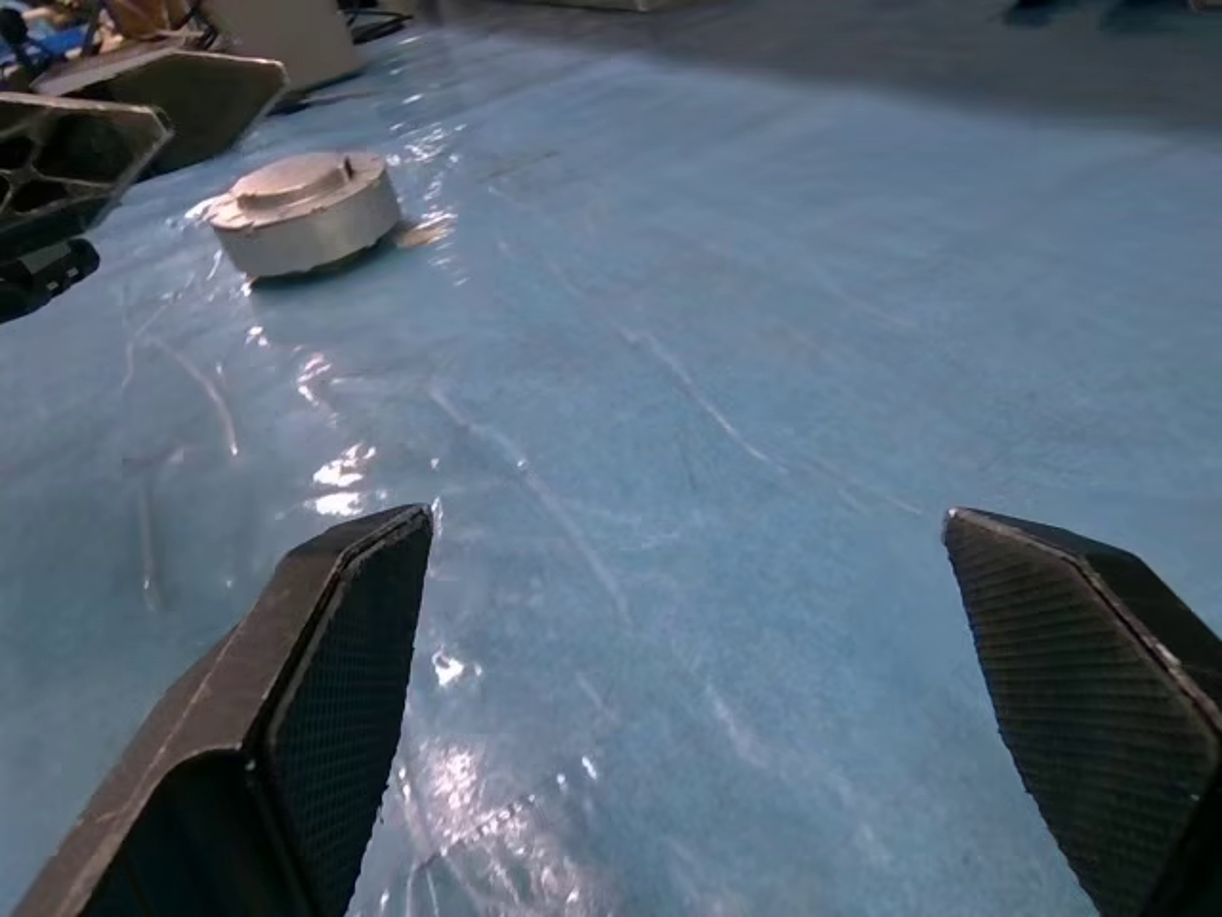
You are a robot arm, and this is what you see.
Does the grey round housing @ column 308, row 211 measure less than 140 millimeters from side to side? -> Yep
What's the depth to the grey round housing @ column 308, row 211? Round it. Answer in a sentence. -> The camera sees the grey round housing @ column 308, row 211 at a depth of 0.36 meters.
